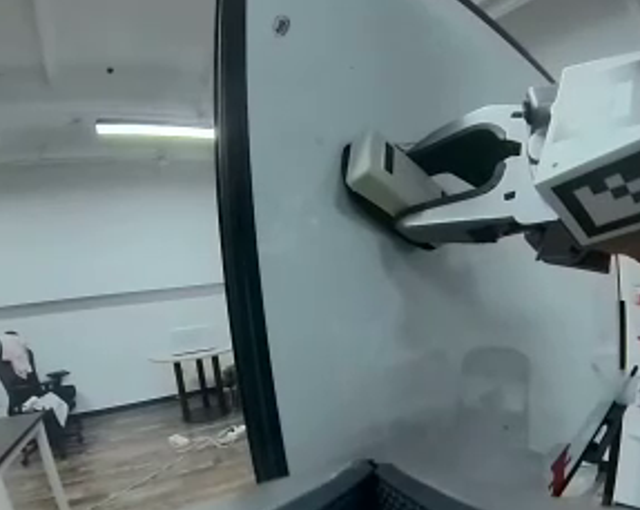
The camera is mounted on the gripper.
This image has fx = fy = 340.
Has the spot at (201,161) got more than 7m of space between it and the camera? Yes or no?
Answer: No.
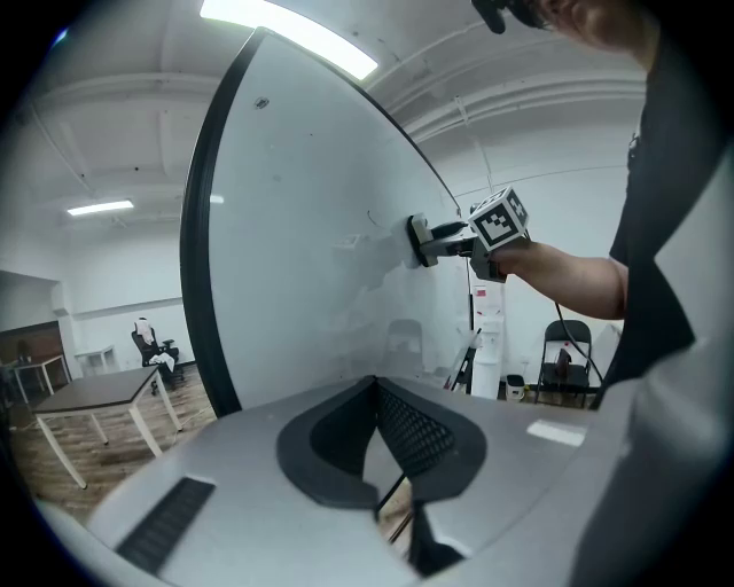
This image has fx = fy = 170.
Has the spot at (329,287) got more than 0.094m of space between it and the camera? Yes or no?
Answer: Yes.
